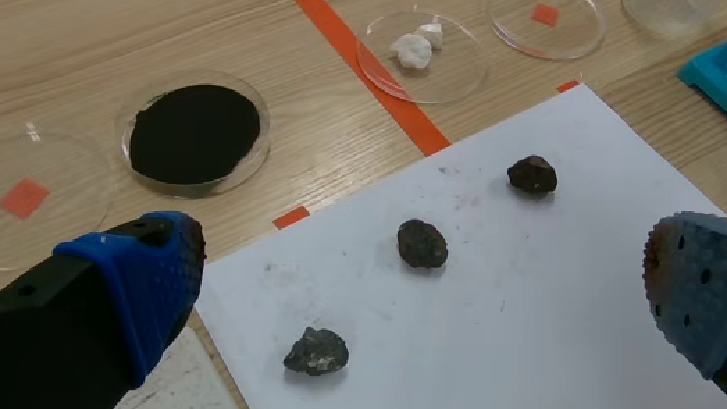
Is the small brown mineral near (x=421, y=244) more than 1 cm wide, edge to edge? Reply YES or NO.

YES.

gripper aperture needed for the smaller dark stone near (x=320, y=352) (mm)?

Around 26 mm across.

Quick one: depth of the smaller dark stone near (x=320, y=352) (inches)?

Close to 9.7 in.

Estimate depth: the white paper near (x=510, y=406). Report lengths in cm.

It's roughly 26.2 cm from the lens.

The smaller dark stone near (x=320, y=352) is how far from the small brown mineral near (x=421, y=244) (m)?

Roughly 0.078 m in a straight line.

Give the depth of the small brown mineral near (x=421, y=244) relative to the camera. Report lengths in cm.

It's 28.4 cm away.

